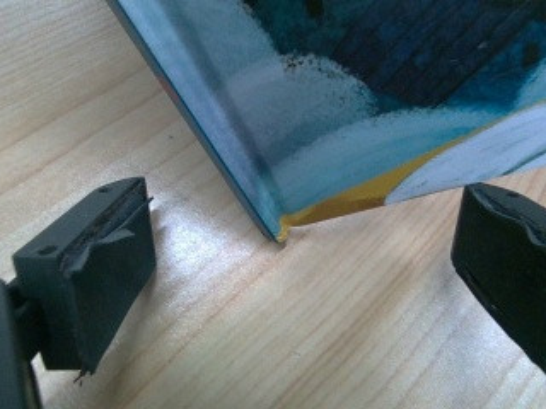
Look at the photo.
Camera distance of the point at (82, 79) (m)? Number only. 0.11
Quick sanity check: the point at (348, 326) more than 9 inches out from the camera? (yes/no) no
